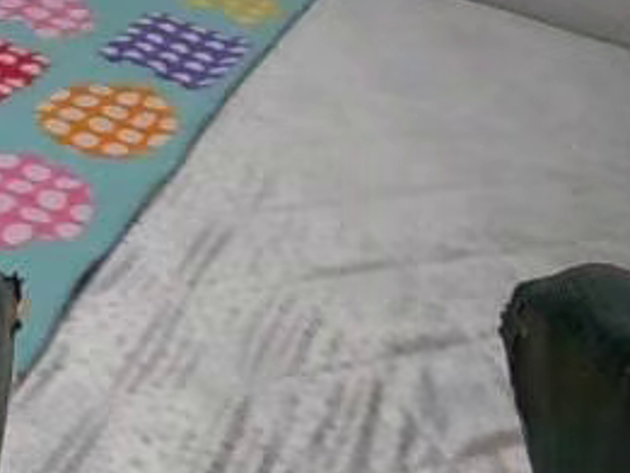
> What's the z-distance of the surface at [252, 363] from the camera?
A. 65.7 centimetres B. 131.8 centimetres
A
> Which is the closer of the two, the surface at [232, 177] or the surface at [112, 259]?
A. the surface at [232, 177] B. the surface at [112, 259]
B
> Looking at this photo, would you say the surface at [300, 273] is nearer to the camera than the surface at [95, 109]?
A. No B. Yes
B
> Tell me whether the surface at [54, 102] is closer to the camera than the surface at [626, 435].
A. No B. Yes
A
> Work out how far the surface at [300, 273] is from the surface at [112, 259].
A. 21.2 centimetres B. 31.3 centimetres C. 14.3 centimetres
C
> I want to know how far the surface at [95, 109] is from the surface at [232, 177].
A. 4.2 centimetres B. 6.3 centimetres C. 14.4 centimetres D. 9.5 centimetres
C
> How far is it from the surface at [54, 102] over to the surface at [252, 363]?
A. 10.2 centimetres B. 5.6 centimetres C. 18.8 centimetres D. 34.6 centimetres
D
